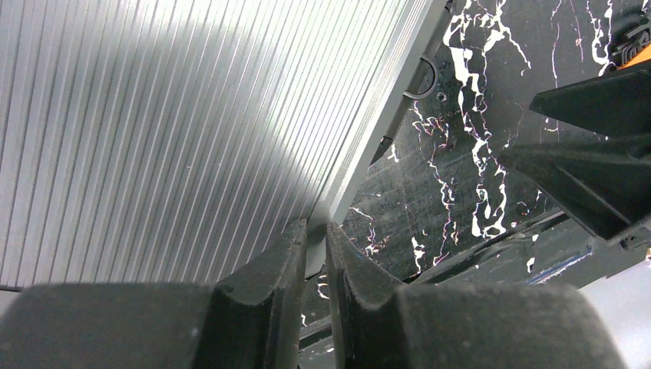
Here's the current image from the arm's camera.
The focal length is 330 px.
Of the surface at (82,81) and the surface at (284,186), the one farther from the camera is the surface at (284,186).
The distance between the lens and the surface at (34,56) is ten centimetres.
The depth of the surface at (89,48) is ten centimetres.
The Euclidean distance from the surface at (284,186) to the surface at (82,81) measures eight centimetres.
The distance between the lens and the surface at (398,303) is three centimetres.
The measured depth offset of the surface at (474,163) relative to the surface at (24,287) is seventeen centimetres.
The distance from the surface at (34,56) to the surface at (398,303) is twelve centimetres.
